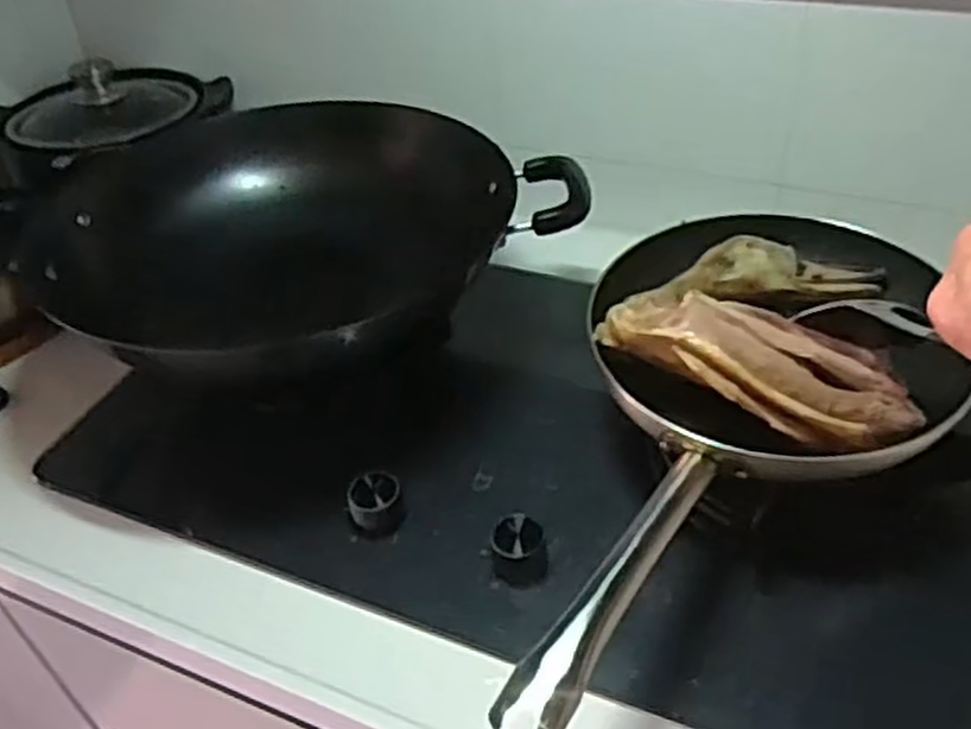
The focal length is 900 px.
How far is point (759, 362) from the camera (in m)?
0.58
